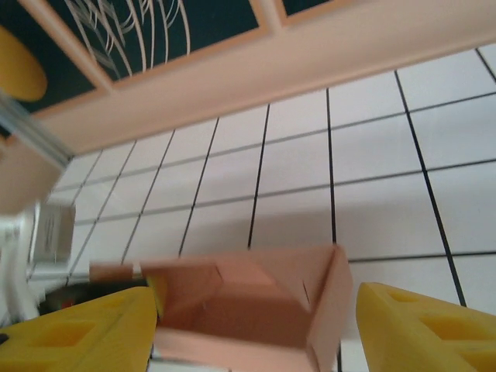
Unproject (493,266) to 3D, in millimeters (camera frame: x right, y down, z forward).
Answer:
(204, 64, 252)

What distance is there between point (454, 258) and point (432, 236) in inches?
1.04

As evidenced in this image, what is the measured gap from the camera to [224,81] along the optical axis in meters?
0.55

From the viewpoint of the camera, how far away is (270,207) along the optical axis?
38.7 centimetres

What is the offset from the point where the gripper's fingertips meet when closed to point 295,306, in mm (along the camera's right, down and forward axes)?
(42, 73, 185)

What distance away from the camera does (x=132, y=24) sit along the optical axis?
49.2 centimetres

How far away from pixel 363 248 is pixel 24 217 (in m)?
0.28

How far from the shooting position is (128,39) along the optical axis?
0.51 meters

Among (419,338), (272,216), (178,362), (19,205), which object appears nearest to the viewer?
(419,338)

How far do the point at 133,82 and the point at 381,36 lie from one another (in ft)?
1.43

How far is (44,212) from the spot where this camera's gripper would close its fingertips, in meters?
0.17

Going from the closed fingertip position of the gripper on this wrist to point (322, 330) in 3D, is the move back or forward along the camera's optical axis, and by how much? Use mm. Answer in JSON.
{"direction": "forward", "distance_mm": 112}

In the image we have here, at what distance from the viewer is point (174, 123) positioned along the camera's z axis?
2.041 feet

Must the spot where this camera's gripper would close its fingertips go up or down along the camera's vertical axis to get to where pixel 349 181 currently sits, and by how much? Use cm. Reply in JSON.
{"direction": "up", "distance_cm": 4.3}

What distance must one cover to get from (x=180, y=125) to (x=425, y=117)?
42.5cm

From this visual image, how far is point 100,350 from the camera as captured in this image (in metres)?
0.06

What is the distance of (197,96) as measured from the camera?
58.1cm

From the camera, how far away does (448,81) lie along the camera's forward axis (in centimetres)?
39.4

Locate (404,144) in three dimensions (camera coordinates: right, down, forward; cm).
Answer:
(18.7, -5.3, 36.2)

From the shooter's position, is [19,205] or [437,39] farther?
[19,205]

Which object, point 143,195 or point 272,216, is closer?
point 272,216

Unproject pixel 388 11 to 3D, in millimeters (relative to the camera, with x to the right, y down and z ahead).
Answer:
(195, -247, 420)

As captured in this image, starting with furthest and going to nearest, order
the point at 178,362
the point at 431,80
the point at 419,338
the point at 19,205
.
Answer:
the point at 19,205 > the point at 431,80 > the point at 178,362 > the point at 419,338

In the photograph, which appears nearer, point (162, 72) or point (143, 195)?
point (143, 195)

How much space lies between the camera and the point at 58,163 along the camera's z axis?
0.76 meters

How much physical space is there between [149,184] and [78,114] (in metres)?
0.29

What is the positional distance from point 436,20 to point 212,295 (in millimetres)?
466
